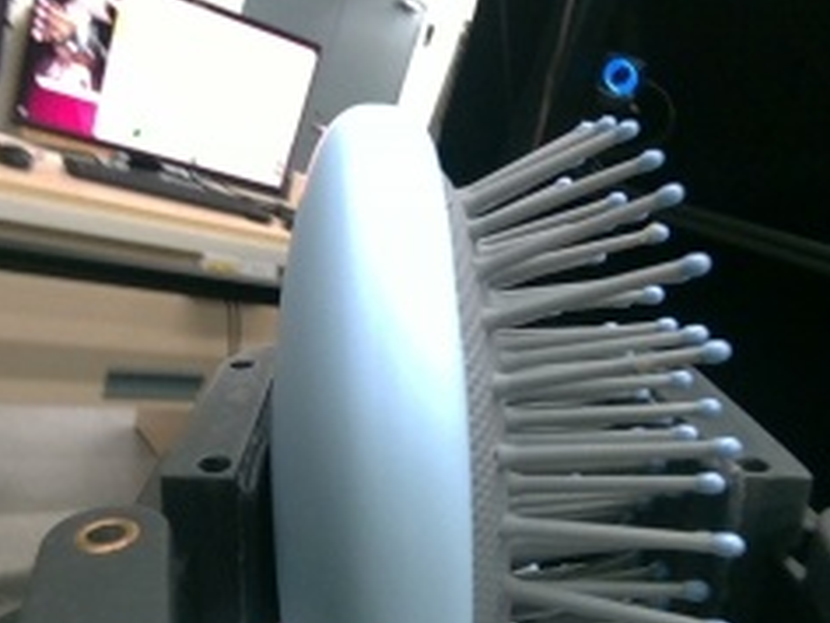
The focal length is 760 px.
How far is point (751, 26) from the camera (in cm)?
125.3
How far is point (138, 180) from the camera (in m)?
1.55
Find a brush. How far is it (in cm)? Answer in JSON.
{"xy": [439, 603], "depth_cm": 7.1}
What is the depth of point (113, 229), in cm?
134.2
